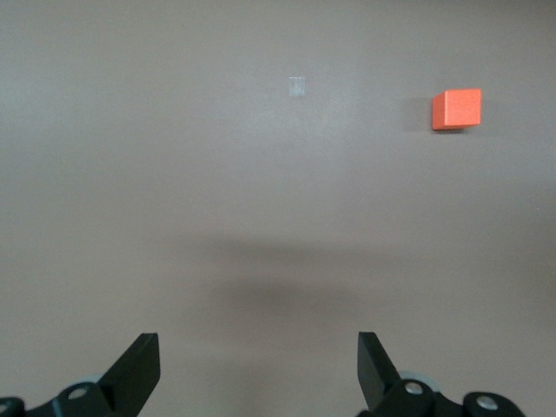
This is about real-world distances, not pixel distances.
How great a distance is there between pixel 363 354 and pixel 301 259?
420mm

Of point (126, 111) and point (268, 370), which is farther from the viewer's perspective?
point (268, 370)

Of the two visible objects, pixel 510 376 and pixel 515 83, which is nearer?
pixel 515 83

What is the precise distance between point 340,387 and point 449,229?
32.6 centimetres

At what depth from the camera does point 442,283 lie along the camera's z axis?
0.547 meters

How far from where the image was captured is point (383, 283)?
21.79 inches

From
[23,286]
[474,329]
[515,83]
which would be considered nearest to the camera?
[515,83]

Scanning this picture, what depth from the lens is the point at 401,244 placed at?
0.544 metres

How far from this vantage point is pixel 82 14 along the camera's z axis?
0.534m

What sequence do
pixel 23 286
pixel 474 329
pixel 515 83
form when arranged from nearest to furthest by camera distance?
pixel 515 83, pixel 474 329, pixel 23 286

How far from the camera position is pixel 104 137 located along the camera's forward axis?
556 mm

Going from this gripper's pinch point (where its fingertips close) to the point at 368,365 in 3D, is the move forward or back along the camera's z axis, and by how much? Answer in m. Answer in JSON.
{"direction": "back", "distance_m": 0.034}

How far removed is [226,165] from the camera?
54.8cm

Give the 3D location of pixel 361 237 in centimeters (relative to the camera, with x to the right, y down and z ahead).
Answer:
(13.2, 4.1, 54.7)

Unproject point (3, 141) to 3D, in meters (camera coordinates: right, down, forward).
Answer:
(-0.473, -0.121, 0.569)

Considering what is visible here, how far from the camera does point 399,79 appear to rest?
0.515 metres

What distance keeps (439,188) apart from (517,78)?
7.79 inches

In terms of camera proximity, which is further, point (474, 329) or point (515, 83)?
point (474, 329)

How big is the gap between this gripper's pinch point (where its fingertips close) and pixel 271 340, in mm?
444

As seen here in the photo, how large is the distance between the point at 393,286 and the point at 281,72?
388 mm

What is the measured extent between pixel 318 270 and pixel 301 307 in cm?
7.0

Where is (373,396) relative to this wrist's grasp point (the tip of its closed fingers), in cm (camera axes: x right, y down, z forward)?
(4.5, 0.6, -4.0)

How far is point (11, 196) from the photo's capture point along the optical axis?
1.901 feet

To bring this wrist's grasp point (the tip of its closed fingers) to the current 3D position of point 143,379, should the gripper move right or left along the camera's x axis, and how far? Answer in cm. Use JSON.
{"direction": "left", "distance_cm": 4.5}

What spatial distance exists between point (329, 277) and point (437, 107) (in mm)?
311

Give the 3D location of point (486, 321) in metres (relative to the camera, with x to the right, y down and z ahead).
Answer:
(0.340, 0.181, 0.550)

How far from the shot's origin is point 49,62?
1.796ft
